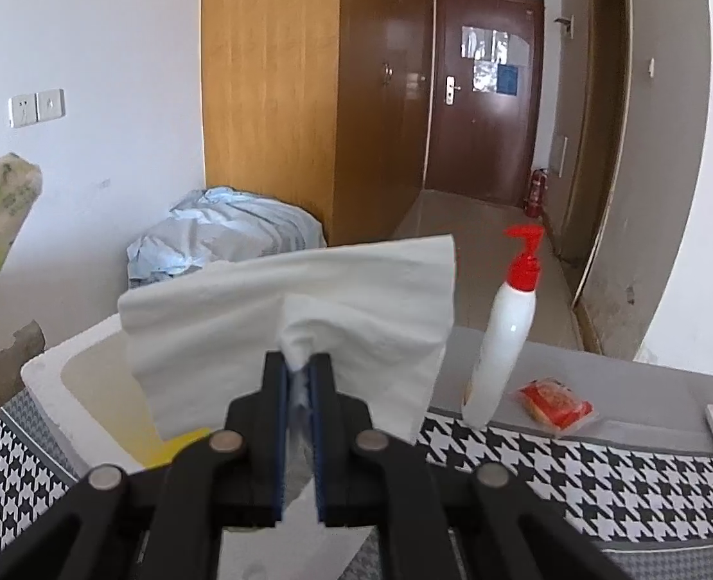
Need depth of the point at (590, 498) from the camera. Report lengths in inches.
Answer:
11.3 inches
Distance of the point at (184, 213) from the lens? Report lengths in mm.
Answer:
1392 millimetres
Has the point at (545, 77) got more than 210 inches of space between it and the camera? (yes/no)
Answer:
No
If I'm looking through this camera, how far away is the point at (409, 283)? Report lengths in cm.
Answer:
12.3 centimetres
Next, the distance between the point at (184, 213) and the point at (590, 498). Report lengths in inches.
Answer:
59.1 inches
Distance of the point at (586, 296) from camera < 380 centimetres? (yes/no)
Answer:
Yes
